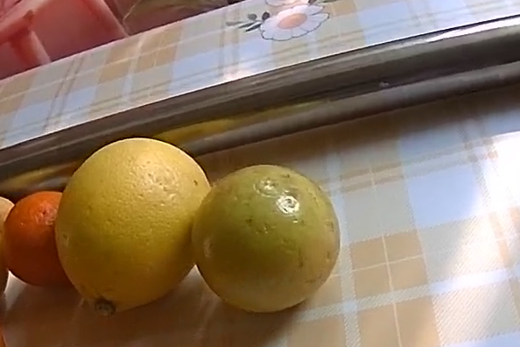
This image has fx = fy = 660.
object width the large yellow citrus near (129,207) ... 4.7cm
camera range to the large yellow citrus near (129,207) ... 21.4cm
